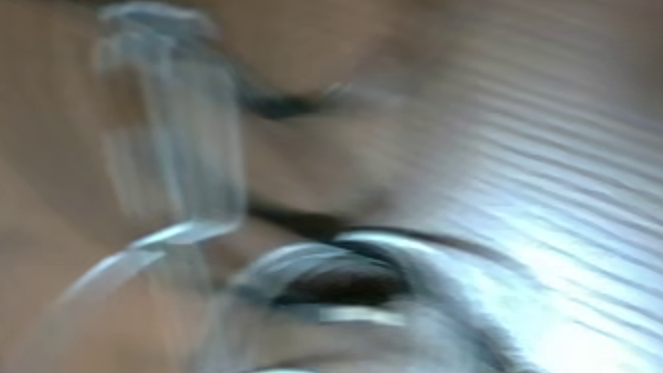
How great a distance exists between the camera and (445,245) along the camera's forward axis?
0.576 feet

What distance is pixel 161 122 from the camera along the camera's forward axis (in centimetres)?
23.6

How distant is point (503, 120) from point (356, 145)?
0.148ft

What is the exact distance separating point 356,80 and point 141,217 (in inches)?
4.72

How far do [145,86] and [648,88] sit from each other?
16.8 centimetres

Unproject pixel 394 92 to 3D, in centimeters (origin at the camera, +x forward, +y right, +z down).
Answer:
(17.4, 1.7, -2.5)

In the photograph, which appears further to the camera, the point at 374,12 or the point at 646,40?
the point at 374,12

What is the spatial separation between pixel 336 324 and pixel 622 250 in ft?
0.32

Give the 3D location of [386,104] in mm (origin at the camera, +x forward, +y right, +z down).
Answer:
(177, 15, -22)

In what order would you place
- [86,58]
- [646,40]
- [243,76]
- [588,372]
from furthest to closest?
1. [86,58]
2. [243,76]
3. [588,372]
4. [646,40]

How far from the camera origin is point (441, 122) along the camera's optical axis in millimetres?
168

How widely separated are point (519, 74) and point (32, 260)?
265 mm

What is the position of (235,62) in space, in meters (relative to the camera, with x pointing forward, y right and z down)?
(0.207, -0.030, -0.039)

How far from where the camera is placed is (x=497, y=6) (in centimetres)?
15.2

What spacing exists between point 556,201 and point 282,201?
8.9 cm

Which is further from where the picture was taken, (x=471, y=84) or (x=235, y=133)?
(x=235, y=133)

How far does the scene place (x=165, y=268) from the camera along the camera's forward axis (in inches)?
10.08

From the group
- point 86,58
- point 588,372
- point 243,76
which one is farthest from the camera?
point 86,58

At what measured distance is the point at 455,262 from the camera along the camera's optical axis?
17.5cm

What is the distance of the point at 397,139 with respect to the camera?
177mm

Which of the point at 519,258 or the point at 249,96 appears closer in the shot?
the point at 519,258

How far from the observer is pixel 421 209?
177 mm

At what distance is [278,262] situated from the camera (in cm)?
21.7
